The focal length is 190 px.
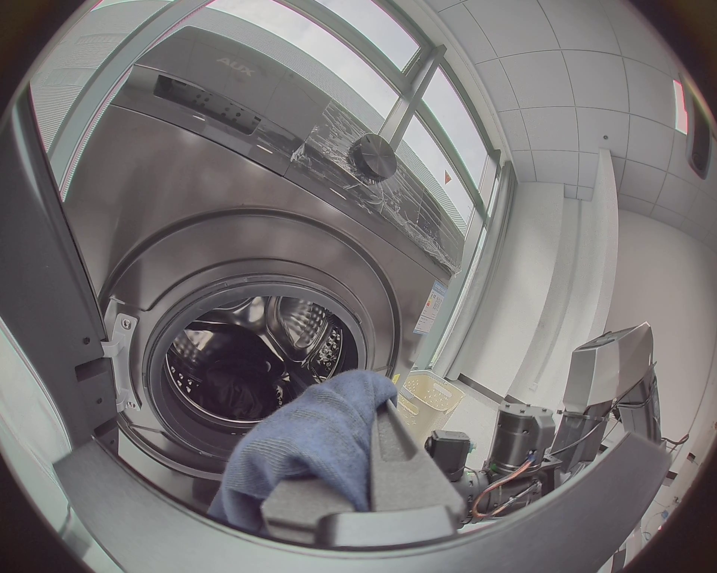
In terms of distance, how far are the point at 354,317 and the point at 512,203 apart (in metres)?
2.99

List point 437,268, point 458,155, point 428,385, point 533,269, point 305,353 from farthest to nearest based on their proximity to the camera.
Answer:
point 533,269 → point 458,155 → point 428,385 → point 305,353 → point 437,268

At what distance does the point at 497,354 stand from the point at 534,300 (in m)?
0.72

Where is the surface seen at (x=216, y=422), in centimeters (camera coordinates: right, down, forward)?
(-24.5, 23.6, 24.4)

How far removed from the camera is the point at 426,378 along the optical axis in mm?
959

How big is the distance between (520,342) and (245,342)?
2397 millimetres

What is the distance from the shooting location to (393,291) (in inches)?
11.94

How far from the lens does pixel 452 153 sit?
1.37 metres

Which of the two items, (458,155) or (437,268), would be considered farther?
(458,155)

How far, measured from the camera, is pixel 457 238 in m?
0.37

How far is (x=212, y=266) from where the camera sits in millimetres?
162

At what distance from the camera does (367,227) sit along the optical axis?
0.785 ft

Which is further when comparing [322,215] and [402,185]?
[402,185]

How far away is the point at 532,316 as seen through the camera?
164.2 cm

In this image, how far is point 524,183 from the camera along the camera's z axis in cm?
201.0

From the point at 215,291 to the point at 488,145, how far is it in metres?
2.96

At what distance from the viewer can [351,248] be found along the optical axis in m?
0.24

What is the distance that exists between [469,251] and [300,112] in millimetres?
2146

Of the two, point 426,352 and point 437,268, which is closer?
point 437,268

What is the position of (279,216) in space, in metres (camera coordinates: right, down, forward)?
(-0.079, -0.070, 0.183)

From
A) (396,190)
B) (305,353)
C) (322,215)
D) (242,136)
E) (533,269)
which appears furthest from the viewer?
(533,269)

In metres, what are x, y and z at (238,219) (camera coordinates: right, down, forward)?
(-0.114, -0.064, 0.162)

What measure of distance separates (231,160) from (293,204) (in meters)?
0.07
